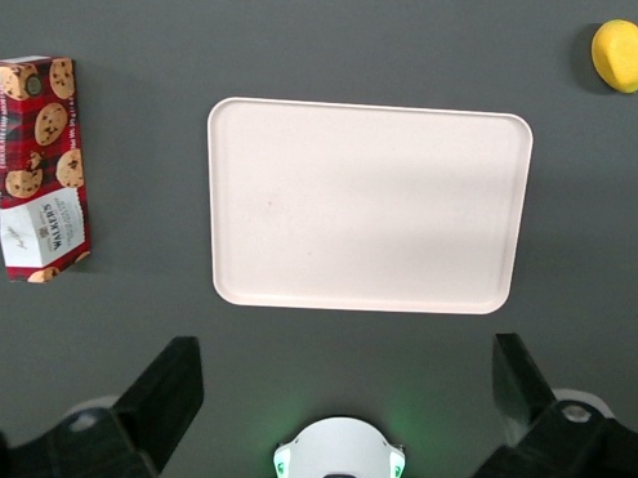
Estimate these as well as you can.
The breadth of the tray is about 24 centimeters.
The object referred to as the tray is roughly 34 centimeters long.
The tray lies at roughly 55 centimeters from the camera.
